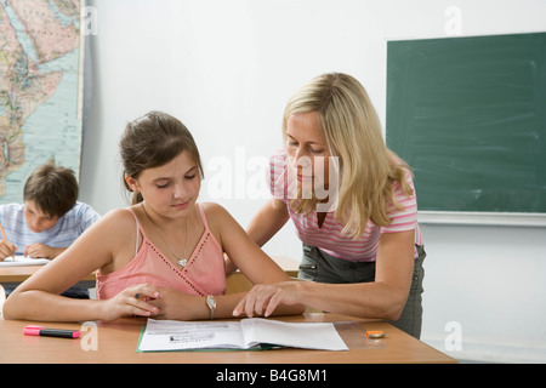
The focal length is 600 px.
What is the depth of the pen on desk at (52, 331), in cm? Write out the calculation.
Edges: (22, 330), (80, 334)
True size ≈ 11.6 cm
Size in pixels = √((80 − 22)² + (334 − 330)²) = 58 px
Depth = focal length × true size / size in pixels = 600 × 11.6 / 58 = 120.0 cm
